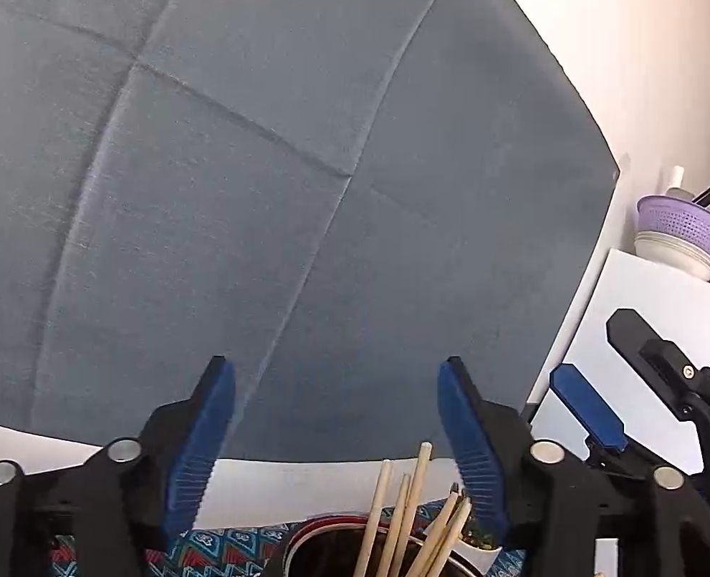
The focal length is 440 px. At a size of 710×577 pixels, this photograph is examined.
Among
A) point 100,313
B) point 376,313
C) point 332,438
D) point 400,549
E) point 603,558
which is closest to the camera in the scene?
point 400,549

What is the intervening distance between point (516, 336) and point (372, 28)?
0.514 meters

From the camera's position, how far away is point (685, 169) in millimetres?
1127

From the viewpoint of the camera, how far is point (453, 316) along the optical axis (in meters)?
0.543

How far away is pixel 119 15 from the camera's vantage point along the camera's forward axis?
222mm

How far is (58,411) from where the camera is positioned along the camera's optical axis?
0.294 meters

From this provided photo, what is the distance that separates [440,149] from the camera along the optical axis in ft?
1.428

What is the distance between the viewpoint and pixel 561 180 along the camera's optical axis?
60.9cm

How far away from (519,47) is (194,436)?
1.796ft

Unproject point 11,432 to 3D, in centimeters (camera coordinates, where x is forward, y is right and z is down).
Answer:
(27.2, -28.3, 12.7)

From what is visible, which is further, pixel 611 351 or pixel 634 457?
pixel 611 351

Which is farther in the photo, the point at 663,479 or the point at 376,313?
the point at 376,313

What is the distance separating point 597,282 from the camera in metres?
0.818

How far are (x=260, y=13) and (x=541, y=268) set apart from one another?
1.814 feet

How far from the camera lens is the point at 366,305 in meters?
0.446

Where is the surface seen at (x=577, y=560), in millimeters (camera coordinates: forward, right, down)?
(55, 36, 45)

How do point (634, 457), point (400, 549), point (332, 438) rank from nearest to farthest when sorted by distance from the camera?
1. point (400, 549)
2. point (634, 457)
3. point (332, 438)

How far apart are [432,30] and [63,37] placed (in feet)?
1.083

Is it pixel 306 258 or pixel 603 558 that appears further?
pixel 603 558

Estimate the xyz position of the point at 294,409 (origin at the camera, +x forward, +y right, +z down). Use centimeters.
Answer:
(44.3, -6.1, 12.5)

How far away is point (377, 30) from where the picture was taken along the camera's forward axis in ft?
1.126

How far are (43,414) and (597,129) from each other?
2.777ft

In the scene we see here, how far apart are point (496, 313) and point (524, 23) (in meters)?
0.396
